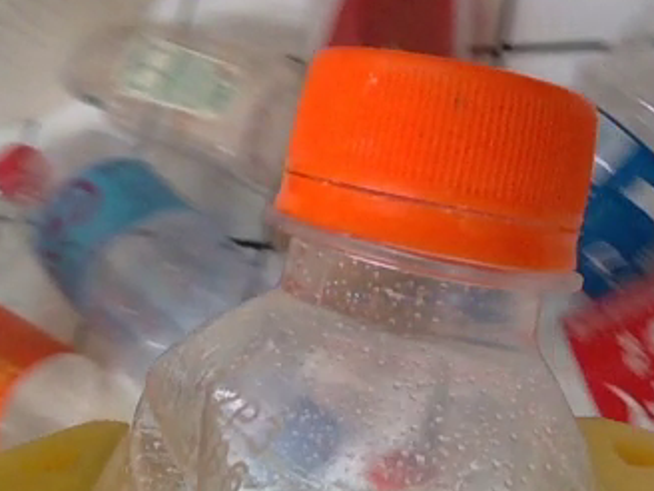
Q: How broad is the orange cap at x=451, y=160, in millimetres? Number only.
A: 16
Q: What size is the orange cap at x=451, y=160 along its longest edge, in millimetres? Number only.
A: 28
